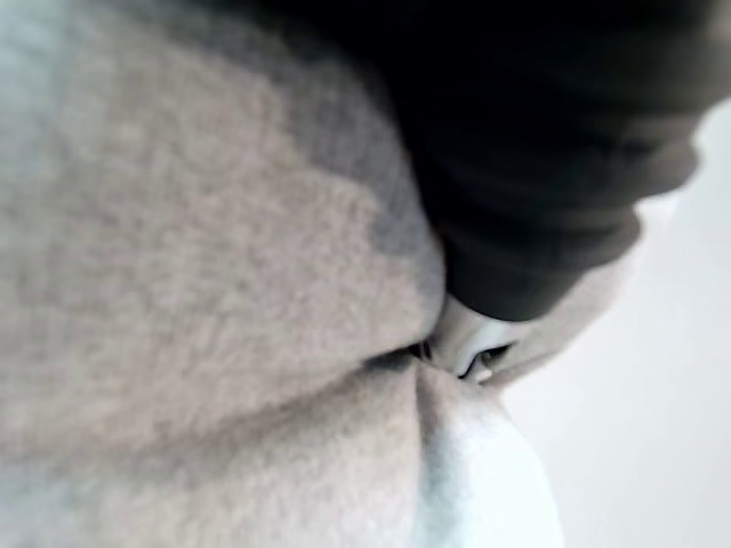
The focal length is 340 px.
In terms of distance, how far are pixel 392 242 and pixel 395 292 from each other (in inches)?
0.42

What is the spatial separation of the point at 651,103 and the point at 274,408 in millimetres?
81

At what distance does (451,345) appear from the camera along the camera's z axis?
0.280ft

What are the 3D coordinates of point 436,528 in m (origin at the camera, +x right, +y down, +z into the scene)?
(0.014, 0.057, 0.081)

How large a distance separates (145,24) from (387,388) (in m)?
0.073

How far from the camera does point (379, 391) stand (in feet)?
0.252

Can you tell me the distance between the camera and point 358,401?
0.075 meters

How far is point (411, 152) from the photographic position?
0.066 meters

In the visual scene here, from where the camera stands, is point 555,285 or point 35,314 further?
point 555,285

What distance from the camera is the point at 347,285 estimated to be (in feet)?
0.227

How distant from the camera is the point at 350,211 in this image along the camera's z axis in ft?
0.209

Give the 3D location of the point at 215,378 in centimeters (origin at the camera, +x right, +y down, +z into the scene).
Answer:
(-2.9, 1.7, 6.3)

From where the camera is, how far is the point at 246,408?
6.9cm

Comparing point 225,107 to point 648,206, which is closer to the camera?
point 225,107

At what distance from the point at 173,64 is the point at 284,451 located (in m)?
0.067

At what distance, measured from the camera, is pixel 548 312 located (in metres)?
0.077

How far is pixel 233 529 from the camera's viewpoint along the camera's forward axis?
0.203 ft

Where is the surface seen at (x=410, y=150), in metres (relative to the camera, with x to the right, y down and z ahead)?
(0.007, -0.025, 0.066)

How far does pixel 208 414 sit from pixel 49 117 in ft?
0.168

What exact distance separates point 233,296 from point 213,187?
1.8cm

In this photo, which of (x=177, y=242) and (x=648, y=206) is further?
(x=648, y=206)
